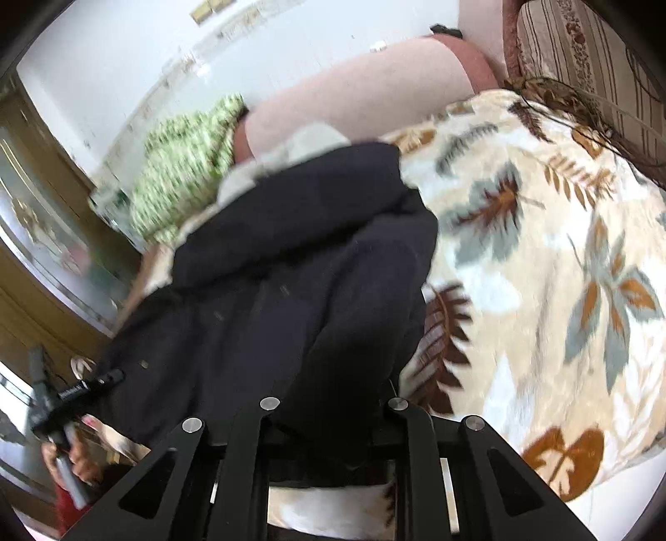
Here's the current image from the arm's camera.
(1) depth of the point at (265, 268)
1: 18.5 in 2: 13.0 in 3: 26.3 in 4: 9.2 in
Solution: 2
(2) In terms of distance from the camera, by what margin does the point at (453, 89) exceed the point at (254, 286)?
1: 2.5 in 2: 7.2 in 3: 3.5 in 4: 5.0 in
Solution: 3
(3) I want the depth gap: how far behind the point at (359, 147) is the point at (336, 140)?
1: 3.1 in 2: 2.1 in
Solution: 1
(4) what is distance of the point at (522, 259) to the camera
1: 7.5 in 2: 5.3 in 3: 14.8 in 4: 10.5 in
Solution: 1
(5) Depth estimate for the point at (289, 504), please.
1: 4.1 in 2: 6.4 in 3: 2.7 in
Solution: 2
